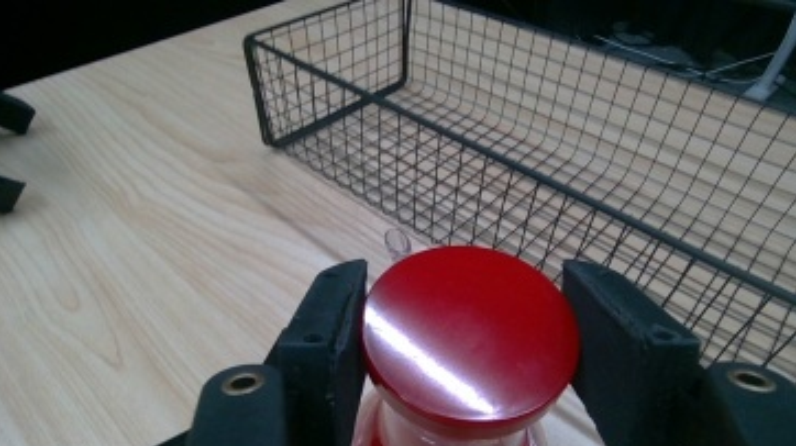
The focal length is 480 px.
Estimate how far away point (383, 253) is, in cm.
27.5
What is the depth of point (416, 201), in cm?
30.7
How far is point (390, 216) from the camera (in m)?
0.296
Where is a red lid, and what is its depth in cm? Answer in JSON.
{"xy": [469, 319], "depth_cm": 8.1}
